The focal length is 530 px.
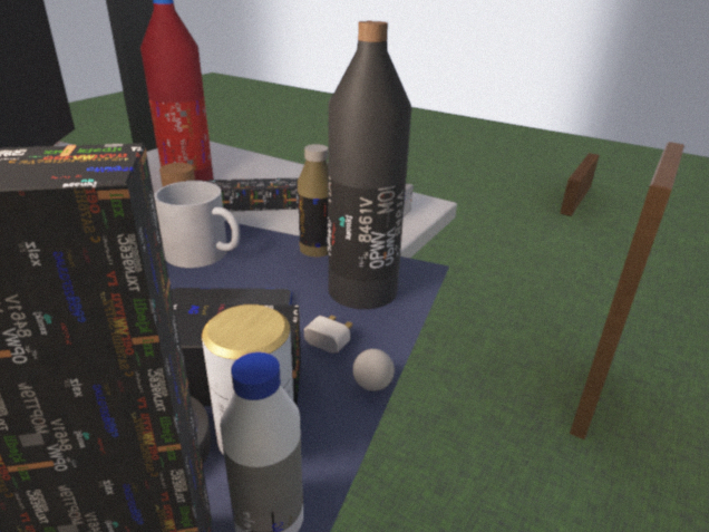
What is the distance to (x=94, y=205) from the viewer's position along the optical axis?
215 millimetres

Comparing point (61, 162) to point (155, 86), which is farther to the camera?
point (155, 86)

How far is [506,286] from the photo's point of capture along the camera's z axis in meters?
2.434

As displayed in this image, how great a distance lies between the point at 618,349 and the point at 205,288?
6.119ft

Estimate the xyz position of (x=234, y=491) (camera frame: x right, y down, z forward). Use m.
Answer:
(-0.081, 0.152, 0.361)

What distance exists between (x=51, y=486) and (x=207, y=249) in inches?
17.74

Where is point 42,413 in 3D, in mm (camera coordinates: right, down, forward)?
(-152, 72, 261)

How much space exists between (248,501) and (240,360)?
10.0cm

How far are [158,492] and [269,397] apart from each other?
8.0cm

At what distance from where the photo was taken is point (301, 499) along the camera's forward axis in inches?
15.30

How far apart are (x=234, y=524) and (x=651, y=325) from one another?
223.5cm

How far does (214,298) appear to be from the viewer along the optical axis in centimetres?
64.1

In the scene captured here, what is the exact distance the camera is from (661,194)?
4.122ft

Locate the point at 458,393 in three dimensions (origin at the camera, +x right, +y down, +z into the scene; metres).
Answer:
(0.357, 0.436, 1.833)

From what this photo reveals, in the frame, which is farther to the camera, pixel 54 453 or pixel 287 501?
pixel 287 501

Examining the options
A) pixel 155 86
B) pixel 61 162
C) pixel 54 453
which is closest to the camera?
pixel 61 162

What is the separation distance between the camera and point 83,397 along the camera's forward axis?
26.1 centimetres

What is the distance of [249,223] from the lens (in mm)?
836

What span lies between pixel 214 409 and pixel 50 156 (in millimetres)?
252

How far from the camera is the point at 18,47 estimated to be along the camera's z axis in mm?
705

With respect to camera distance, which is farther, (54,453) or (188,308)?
(188,308)

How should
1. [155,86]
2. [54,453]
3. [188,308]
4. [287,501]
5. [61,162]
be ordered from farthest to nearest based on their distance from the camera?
1. [155,86]
2. [188,308]
3. [287,501]
4. [54,453]
5. [61,162]

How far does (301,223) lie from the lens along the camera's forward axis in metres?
0.734
